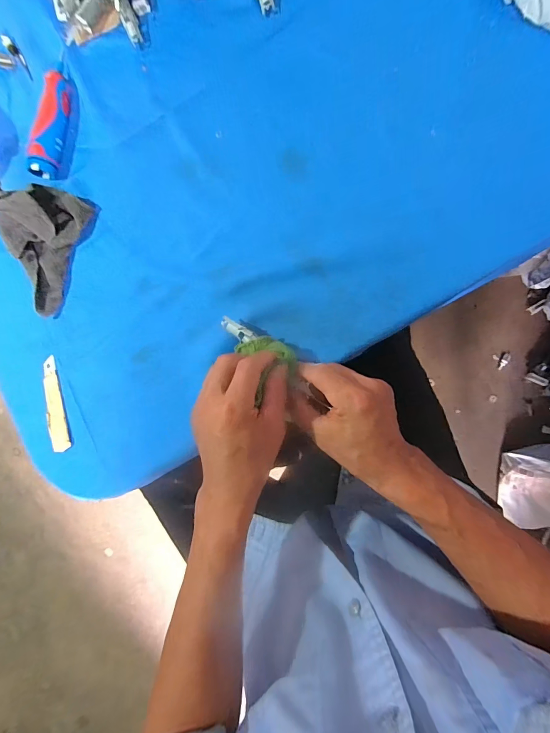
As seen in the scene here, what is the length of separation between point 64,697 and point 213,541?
4.632 feet

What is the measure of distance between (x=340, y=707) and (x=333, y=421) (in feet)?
0.69

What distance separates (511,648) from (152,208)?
52.1cm

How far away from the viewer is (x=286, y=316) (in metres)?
0.37

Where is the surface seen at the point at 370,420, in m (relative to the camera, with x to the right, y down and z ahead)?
(0.086, 0.048, 0.296)

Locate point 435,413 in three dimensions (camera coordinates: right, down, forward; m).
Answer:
(0.239, 0.070, 0.494)

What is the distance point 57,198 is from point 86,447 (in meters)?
0.31

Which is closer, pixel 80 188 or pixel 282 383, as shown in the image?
pixel 282 383

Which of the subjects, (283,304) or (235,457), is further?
(283,304)

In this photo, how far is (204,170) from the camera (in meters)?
0.39

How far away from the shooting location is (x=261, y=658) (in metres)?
0.39

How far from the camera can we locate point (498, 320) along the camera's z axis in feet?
2.91

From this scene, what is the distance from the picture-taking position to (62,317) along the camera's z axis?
0.42 meters

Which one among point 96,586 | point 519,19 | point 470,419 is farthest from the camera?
point 96,586

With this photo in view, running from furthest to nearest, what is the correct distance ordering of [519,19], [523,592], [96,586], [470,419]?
[96,586] > [470,419] > [519,19] > [523,592]

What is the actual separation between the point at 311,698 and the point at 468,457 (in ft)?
2.56

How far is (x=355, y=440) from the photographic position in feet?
0.98

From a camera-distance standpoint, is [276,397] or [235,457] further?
[276,397]

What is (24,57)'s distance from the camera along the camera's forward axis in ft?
1.44

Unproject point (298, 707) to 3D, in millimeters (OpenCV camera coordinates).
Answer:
(18, 261, 258)

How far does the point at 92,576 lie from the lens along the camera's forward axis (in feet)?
3.64

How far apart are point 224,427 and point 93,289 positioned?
267mm

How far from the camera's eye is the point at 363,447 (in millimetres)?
300
